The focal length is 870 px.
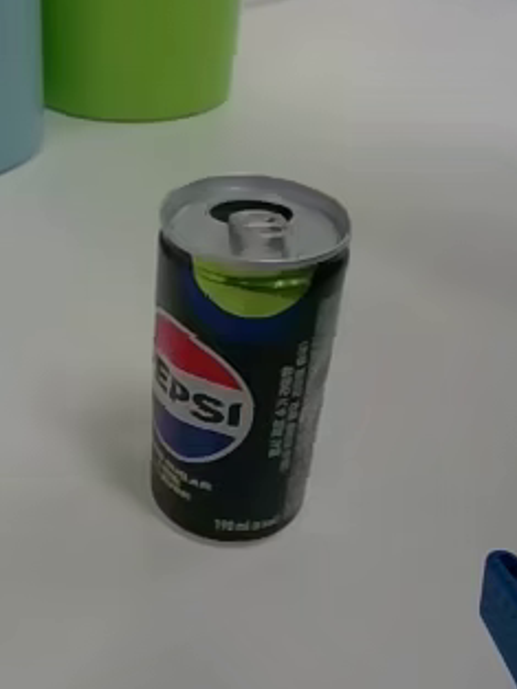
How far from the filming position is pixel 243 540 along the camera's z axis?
0.28 metres

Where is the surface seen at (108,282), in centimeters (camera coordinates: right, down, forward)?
(-7.0, -2.9, 39.9)

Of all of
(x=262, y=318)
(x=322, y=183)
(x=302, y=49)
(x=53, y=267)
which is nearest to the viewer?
(x=262, y=318)

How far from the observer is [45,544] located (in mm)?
266

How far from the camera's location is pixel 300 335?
233mm

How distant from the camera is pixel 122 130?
55.1 centimetres

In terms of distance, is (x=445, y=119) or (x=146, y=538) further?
(x=445, y=119)

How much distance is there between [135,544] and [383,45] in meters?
0.60

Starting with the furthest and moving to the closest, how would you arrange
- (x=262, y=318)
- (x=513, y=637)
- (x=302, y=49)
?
(x=302, y=49) > (x=262, y=318) > (x=513, y=637)

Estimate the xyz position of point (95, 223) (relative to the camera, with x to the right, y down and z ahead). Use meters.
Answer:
(-0.086, -0.064, 0.448)

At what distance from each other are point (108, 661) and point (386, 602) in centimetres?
8.4

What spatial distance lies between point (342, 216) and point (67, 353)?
0.501 feet

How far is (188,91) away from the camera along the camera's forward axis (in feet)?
1.86

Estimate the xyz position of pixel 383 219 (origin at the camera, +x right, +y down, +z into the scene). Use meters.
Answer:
(0.067, -0.068, 0.476)

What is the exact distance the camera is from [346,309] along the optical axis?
397 millimetres

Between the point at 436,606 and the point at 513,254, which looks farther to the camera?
the point at 513,254

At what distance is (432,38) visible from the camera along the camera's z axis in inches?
30.78

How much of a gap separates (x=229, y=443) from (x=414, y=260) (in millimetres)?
220

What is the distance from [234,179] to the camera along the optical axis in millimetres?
260

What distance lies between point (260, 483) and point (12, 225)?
24.1 cm

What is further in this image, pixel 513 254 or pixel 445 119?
pixel 445 119

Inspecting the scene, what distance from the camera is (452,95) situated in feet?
2.16

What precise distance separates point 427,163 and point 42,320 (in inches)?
11.15
